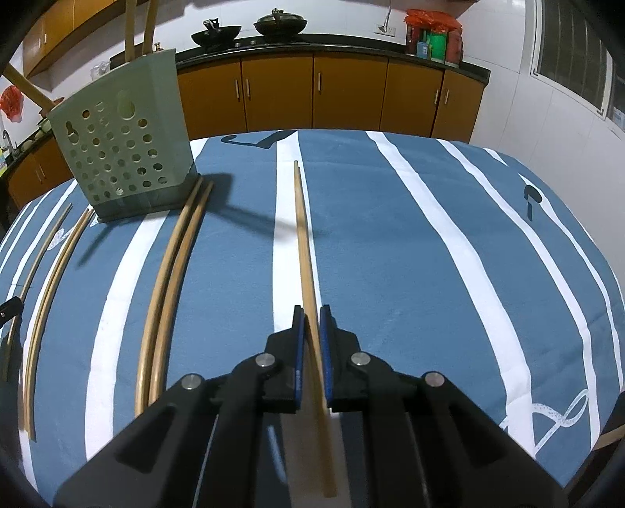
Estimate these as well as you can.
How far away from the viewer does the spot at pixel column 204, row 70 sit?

0.91m.

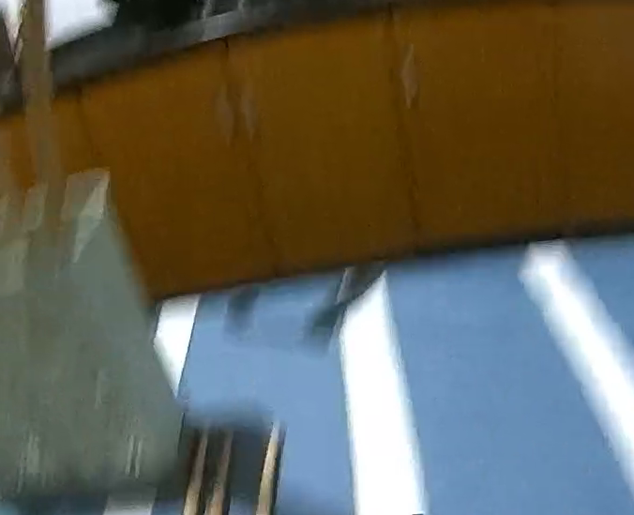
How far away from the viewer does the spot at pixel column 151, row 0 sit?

1.41m.

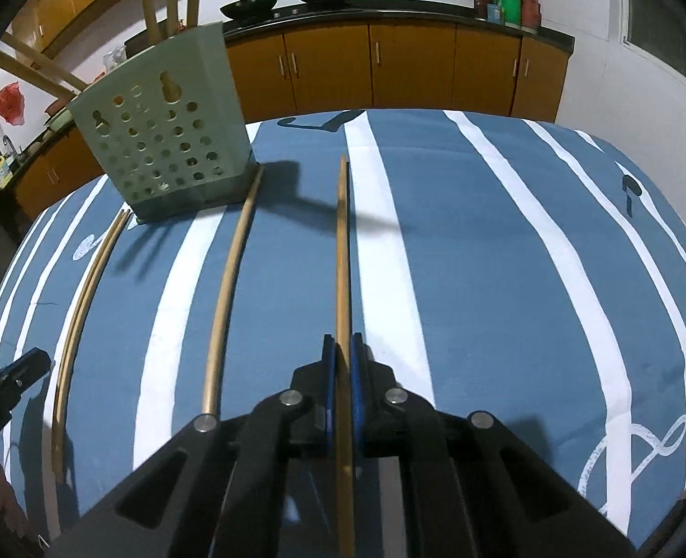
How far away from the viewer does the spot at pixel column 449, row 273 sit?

0.16m.

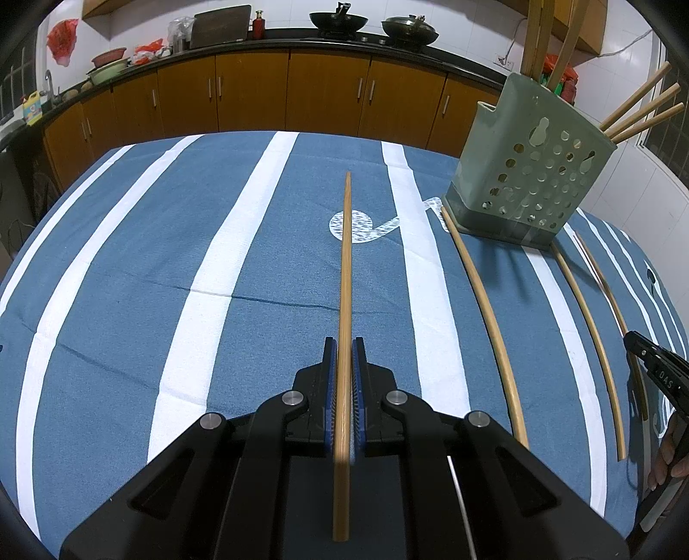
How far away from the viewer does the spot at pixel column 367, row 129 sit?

1.23m.

